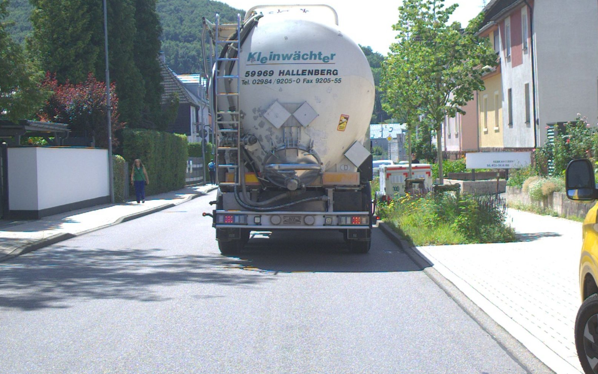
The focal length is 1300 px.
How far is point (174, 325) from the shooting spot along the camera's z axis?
40.1ft

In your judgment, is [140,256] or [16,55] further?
[16,55]

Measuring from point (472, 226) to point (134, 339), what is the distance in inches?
495

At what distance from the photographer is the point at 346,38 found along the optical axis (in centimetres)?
1893

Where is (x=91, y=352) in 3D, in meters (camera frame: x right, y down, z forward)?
(-1.67, 1.33, 10.50)

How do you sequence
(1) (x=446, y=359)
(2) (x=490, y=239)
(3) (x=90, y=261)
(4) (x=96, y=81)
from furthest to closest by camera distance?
(4) (x=96, y=81) → (2) (x=490, y=239) → (3) (x=90, y=261) → (1) (x=446, y=359)

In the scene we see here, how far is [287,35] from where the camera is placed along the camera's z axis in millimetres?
18835

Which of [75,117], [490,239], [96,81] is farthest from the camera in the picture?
[96,81]

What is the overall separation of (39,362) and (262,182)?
31.0 feet

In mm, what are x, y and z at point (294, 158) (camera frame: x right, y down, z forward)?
(-69, -401, 18794)

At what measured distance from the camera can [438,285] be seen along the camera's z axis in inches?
628

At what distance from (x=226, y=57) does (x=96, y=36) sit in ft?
120

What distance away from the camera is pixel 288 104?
61.2 feet

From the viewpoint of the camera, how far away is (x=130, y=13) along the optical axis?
57.6m

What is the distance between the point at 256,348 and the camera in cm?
1072

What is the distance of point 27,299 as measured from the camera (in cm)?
1454

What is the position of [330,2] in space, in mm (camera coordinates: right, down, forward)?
(468, -2727, 19334)

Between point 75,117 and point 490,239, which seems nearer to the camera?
point 490,239

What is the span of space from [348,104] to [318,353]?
8856mm

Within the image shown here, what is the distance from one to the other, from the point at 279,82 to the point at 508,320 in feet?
24.5

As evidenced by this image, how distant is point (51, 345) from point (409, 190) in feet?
80.4

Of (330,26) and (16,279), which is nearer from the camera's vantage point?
(16,279)

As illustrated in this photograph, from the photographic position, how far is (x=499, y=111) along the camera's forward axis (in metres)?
61.8
